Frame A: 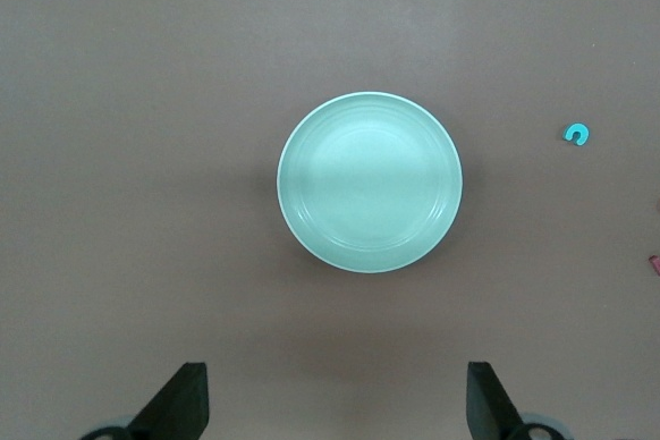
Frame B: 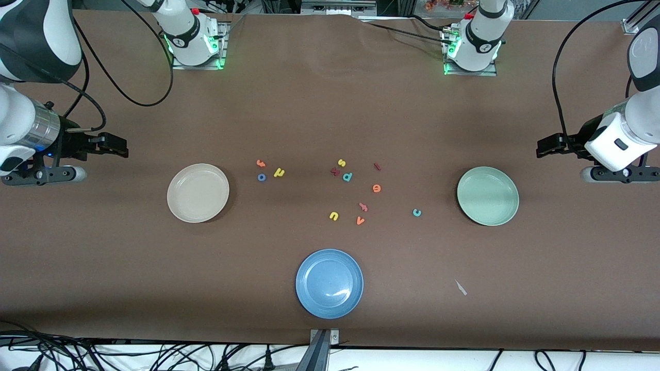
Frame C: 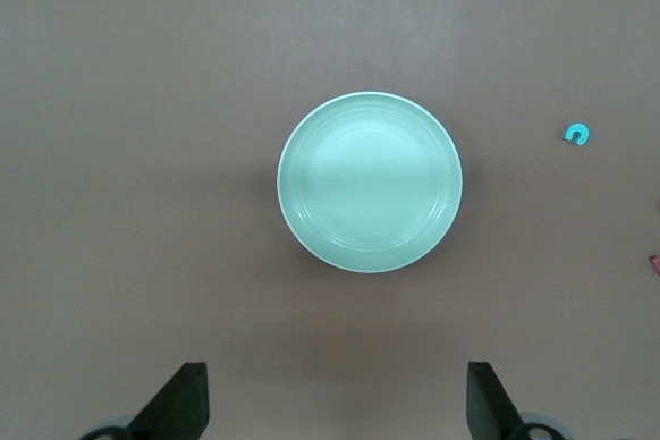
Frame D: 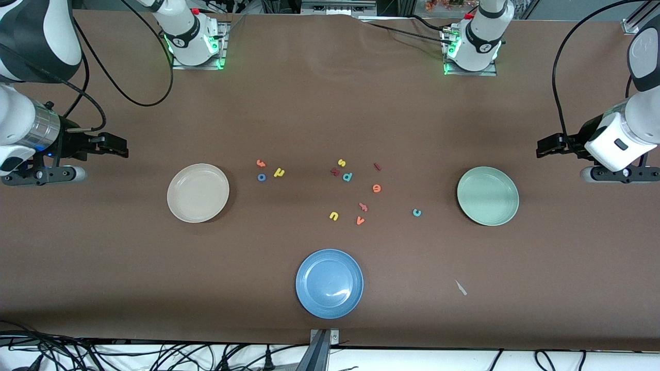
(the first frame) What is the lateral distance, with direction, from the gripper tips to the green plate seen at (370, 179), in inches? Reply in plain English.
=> Roughly 0.5 inches to the right for the green plate seen at (370, 179).
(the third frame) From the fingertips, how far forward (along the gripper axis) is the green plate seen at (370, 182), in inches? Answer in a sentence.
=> That'd be 13.1 inches.
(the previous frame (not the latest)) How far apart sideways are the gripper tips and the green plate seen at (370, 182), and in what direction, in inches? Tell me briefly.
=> 0.5 inches to the right.
